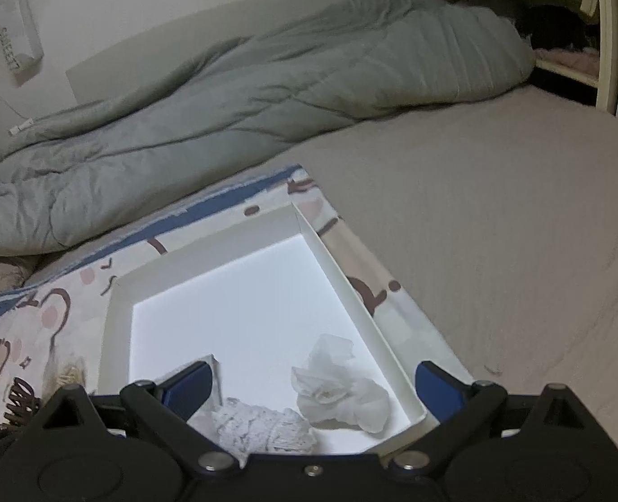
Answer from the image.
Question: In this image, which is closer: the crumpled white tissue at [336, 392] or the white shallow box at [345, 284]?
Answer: crumpled white tissue

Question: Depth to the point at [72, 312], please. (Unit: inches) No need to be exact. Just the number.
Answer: 17

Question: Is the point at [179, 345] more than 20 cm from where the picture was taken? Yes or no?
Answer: Yes.

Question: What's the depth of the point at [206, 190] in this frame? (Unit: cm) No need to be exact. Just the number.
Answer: 65

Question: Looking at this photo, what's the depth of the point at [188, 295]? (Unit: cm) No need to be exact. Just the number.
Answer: 41

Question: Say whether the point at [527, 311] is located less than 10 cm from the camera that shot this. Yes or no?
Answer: No.

